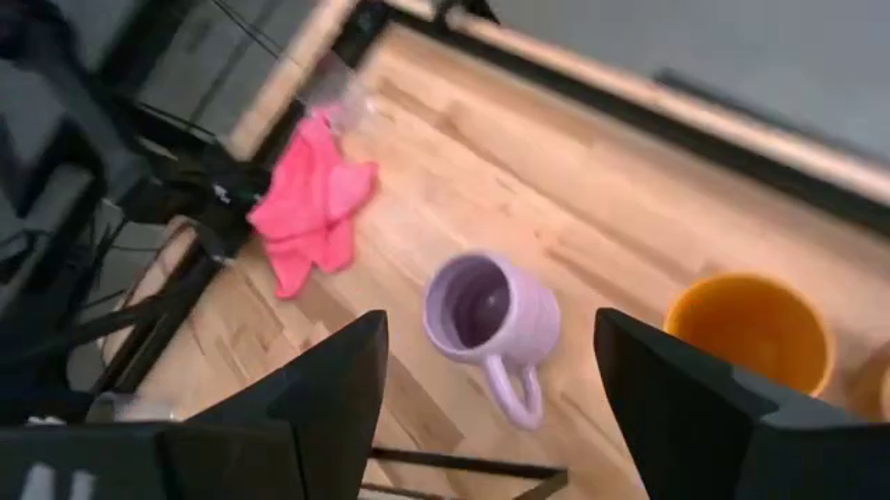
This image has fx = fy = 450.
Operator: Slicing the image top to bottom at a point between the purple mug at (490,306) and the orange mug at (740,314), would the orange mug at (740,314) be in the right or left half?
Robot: right
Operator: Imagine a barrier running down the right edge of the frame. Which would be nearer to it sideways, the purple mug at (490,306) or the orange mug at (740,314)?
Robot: the orange mug
